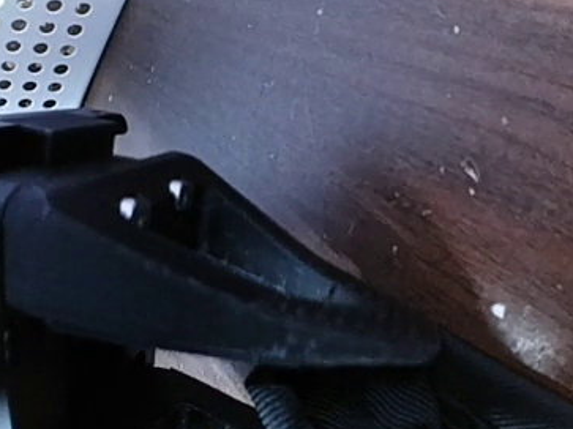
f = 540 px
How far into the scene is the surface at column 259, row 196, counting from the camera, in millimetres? Approximately 159 millimetres
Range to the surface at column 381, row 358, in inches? Approximately 3.6 inches
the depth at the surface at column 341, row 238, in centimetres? Approximately 13.1 centimetres
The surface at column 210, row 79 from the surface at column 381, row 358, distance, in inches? Approximately 4.9 inches
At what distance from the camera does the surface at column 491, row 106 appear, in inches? Approximately 3.8 inches
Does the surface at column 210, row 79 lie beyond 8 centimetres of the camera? Yes
